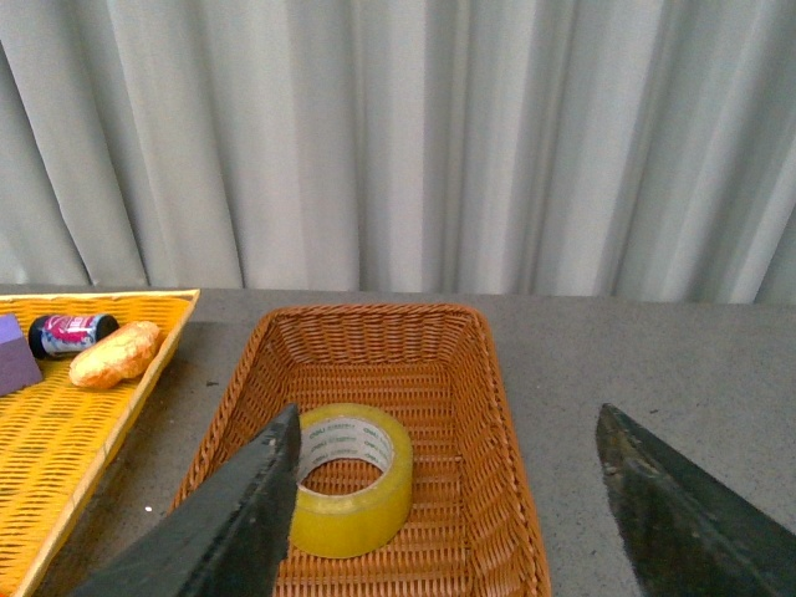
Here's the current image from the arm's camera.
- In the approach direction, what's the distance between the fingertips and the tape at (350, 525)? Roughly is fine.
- ~14 centimetres
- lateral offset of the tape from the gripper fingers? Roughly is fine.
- left: 4 centimetres
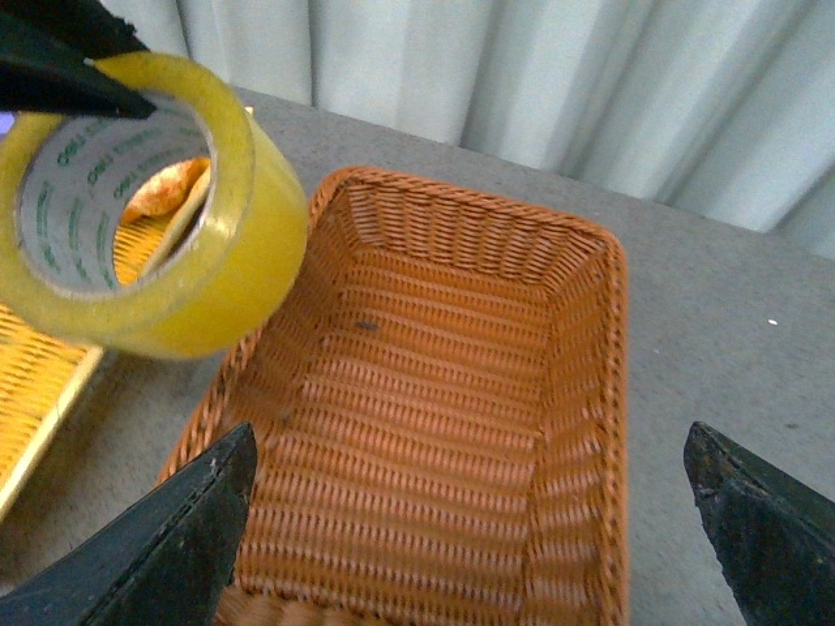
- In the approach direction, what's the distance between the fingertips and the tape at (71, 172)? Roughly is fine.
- ~13 centimetres
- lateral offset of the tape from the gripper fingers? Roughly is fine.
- left: 15 centimetres
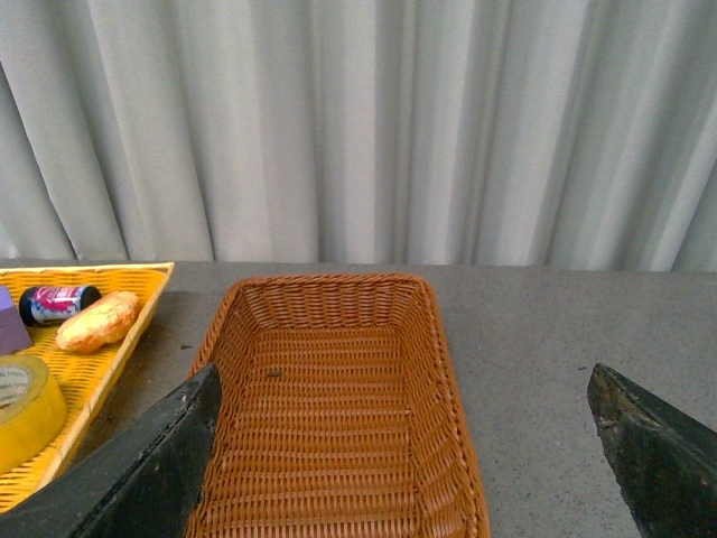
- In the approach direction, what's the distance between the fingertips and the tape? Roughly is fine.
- ~20 centimetres
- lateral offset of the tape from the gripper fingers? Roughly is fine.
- left: 30 centimetres
